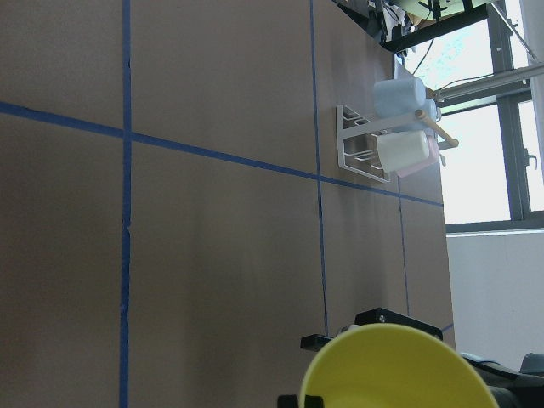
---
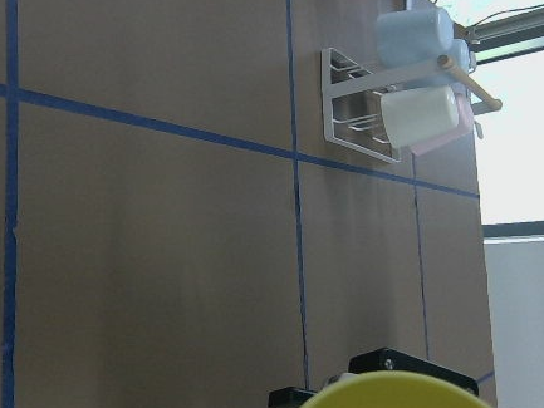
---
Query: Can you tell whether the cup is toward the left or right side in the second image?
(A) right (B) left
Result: (A)
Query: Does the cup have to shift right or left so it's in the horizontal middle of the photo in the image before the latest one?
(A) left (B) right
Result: (A)
